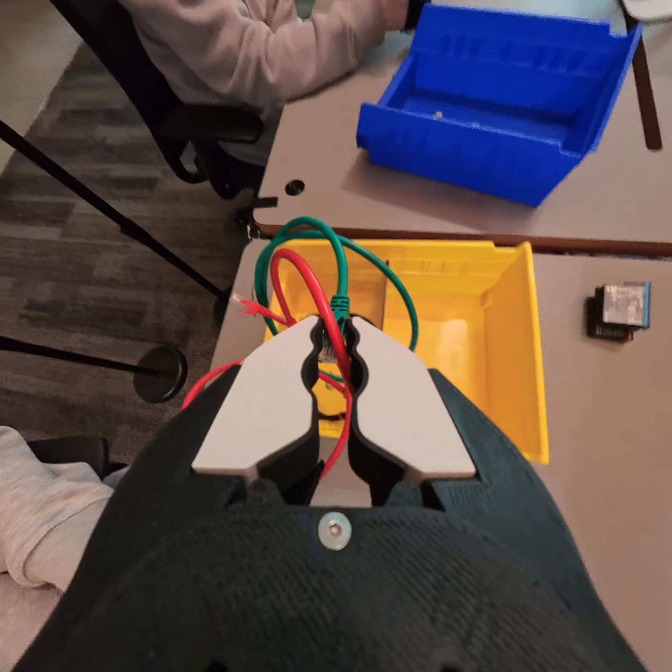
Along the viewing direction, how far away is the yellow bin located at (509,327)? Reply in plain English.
It's 31.0 centimetres away.
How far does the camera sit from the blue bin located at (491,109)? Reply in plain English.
About 46.8 centimetres.
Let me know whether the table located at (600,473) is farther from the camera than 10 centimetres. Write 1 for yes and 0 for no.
1
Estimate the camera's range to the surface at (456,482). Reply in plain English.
Close to 6.3 centimetres.
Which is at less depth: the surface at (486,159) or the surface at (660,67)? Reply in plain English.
That's the surface at (486,159).
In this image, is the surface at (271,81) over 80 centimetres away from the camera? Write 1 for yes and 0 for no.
0
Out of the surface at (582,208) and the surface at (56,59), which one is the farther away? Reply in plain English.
The surface at (56,59), I'd say.
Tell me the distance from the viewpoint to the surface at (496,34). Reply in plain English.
The surface at (496,34) sits about 40.8 centimetres away.
